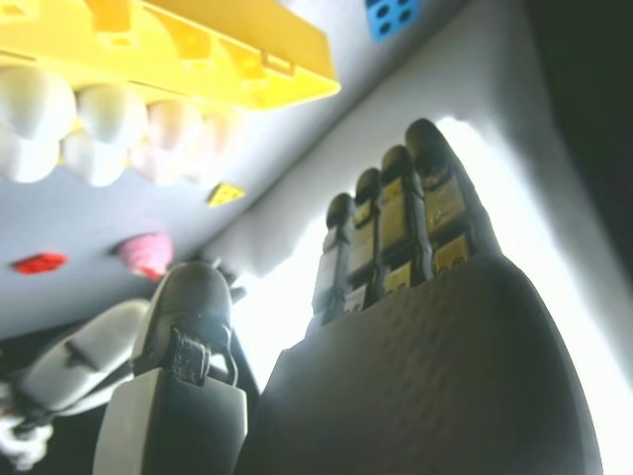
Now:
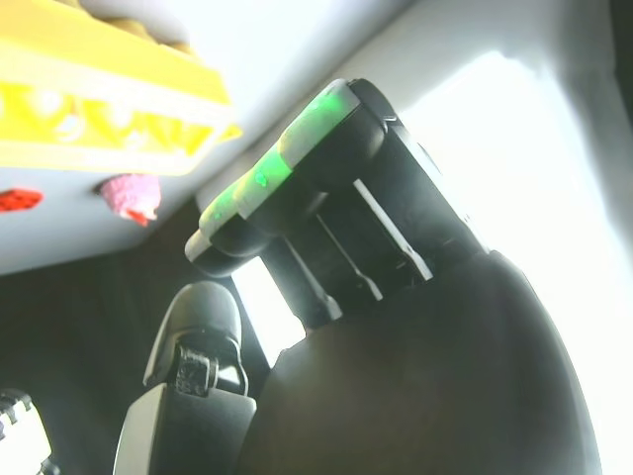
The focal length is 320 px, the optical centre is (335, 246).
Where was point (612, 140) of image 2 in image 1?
[557, 178]
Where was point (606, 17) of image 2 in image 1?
[537, 82]
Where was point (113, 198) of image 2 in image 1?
[129, 257]
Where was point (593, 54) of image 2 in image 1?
[531, 112]
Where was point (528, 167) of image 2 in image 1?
[490, 207]
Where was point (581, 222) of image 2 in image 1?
[542, 250]
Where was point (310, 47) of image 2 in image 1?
[299, 121]
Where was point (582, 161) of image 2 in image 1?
[533, 198]
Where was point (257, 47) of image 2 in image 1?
[255, 125]
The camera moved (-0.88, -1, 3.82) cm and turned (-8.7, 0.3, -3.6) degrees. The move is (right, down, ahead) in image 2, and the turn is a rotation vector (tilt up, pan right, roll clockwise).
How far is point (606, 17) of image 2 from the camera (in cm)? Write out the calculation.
In image 1: (537, 82)
Lens distortion: too large to triangulate
Depth ≈ 24.7 cm
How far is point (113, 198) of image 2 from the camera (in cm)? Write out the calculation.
In image 1: (129, 257)
Lens distortion: small
With the camera's turn undone = (129, 257) rotated by (8.7, -0.3, 3.6) degrees = (126, 195)
Shift in x = 126 - 113 = 13 px
Pixels from centre = 126 - 335 = -209 px
Depth = (focal length · move right - pixels from centre · move ahead) / shift = (320 · (-0.88) - (-209) · 3.82) / 13 = (-281.6 - (-798.38)) / 13 = 516.78 / 13 = 39.8 cm
